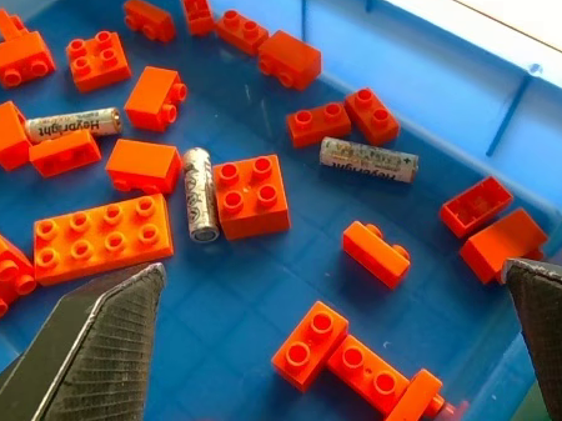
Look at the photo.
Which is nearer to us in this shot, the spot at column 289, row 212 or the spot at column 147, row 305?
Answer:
spot at column 147, row 305
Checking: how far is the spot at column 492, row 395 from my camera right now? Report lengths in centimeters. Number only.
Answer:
13.6
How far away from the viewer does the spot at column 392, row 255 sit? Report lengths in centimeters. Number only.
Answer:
20.9
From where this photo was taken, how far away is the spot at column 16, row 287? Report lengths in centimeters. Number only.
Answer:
21.3
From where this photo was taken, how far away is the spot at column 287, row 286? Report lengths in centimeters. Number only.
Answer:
21.9
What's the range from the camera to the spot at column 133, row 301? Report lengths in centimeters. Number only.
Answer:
8.4
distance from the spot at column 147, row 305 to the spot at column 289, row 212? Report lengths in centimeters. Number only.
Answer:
15.0
